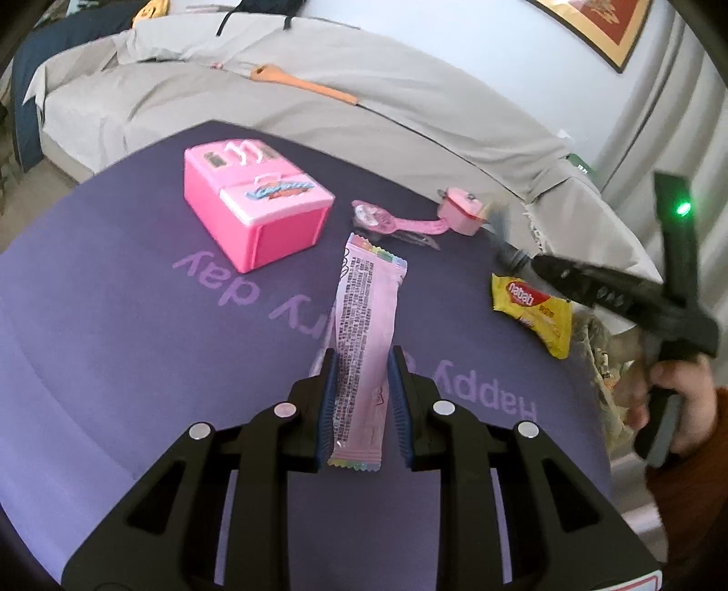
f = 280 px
| the point at <296, 407> depth (from camera) | 7.4 centimetres |
| further back: the point at <128, 304> or the point at <385, 230> | the point at <385, 230> |
| distance from the point at <385, 399> to the point at <264, 387> | 6.0 centimetres |
| depth reading for the point at <264, 387> | 12.9 centimetres |
